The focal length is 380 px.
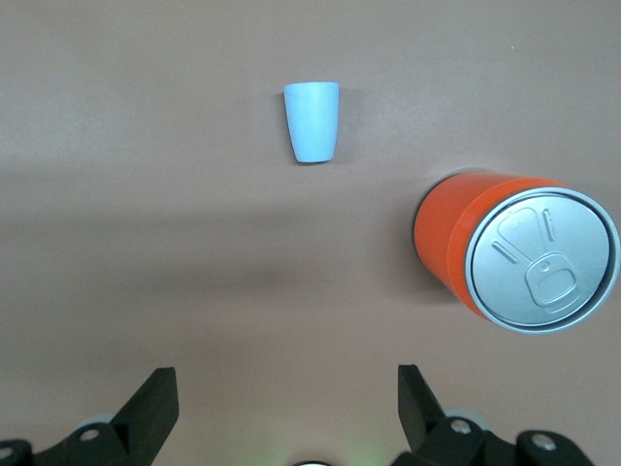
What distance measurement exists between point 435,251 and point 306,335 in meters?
0.273

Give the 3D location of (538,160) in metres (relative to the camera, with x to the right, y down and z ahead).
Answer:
(0.343, -0.113, 0.568)

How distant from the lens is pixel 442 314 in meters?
0.624

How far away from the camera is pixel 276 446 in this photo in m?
0.688

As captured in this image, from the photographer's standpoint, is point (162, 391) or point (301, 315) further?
point (301, 315)

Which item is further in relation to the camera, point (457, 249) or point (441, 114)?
point (441, 114)

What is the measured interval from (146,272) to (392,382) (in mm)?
462

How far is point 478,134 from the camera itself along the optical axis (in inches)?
22.16

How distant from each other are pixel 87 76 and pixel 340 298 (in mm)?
522

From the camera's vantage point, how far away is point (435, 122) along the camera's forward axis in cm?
56.2

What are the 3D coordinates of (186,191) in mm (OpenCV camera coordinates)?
(-200, -68, 595)

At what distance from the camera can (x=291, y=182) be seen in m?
0.588

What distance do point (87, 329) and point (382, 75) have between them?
64.6 centimetres

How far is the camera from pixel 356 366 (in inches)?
25.57

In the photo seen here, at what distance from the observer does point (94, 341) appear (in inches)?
25.78

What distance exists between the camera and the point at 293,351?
64.7 cm

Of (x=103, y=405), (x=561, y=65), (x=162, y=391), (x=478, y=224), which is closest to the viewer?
(x=162, y=391)
